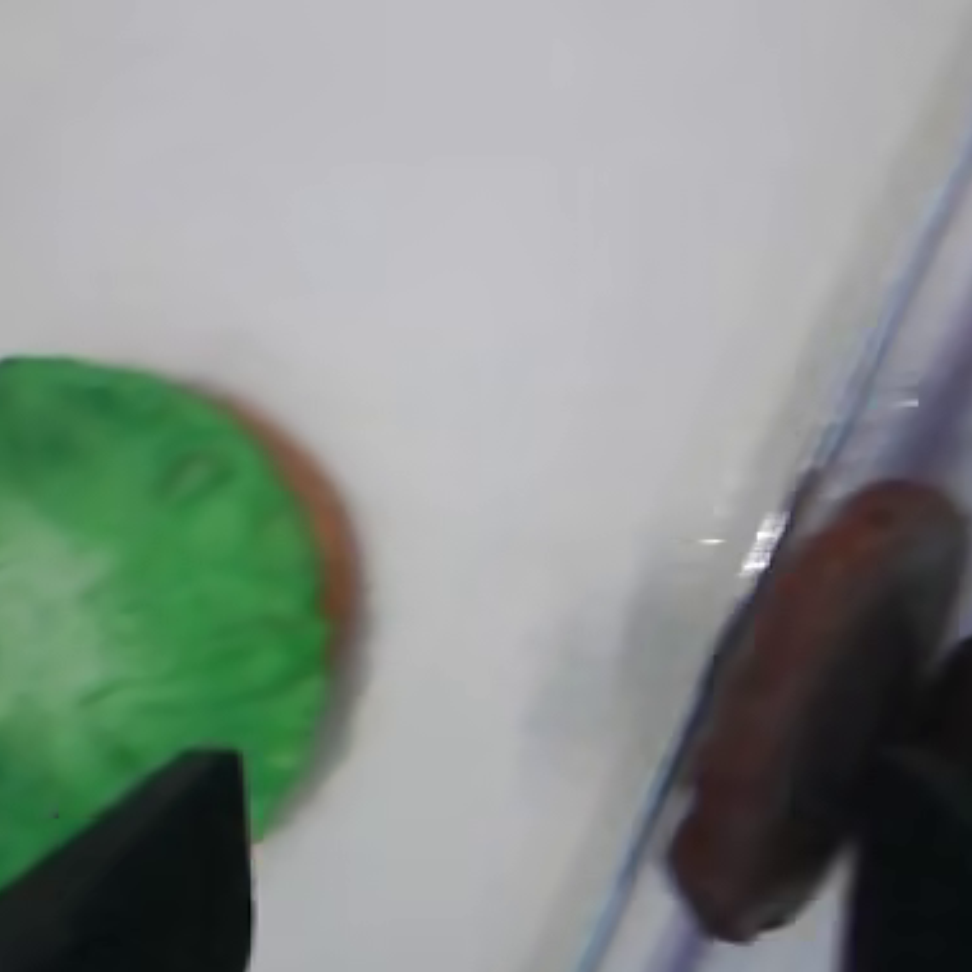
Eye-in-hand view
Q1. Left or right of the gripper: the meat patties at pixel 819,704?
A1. right

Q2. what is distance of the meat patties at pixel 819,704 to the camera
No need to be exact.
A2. 21 centimetres

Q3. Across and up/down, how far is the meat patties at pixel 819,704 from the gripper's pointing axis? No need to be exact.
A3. right by 4 centimetres, down by 3 centimetres

